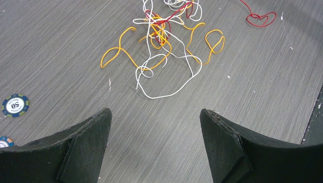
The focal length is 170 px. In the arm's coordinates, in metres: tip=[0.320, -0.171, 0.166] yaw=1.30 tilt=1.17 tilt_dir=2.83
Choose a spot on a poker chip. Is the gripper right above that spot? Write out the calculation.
Poker chip: pixel (15, 105)
Spot straight below the gripper: (150, 127)
Error right in the image ≈ -0.232 m
Error up in the image ≈ 0.034 m
Image right, in the arm's axes = (cos(yaw), sin(yaw)) = (cos(1.30), sin(1.30)) = (0.267, 0.964)
Image up, in the arm's axes = (-sin(yaw), cos(yaw)) = (-0.964, 0.267)
Move = error right × image right + error up × image up = -0.232 × (0.267, 0.964) + 0.034 × (-0.964, 0.267) = (-0.095, -0.215) m
New position = tip + move = (0.320, -0.171) + (-0.095, -0.215) = (0.225, -0.386) m
Distance to move = √((-0.095)² + (-0.215)²) = 0.235 m
Lined up (within 0.02 m)? 0.235 ≥ 0.02, so no
